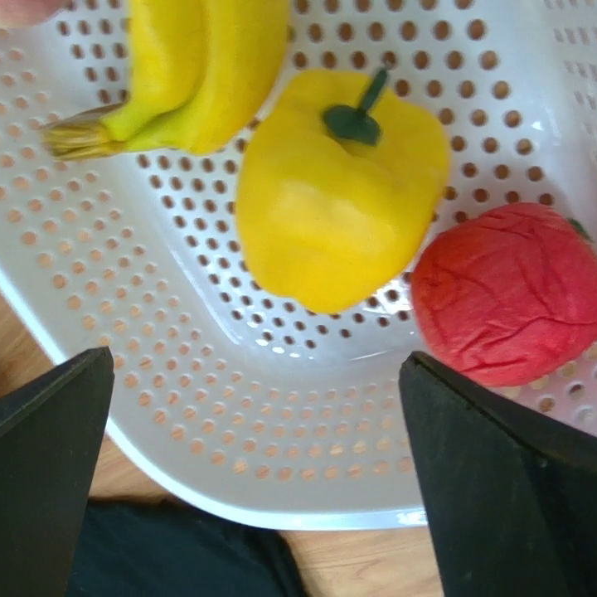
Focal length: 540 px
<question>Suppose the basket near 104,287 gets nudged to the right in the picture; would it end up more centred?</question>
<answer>yes</answer>
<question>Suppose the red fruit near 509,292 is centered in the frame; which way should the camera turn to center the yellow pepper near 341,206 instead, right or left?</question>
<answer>left</answer>
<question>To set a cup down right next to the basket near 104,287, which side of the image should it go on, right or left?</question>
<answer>left</answer>
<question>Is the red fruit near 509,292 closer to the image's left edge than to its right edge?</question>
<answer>no</answer>
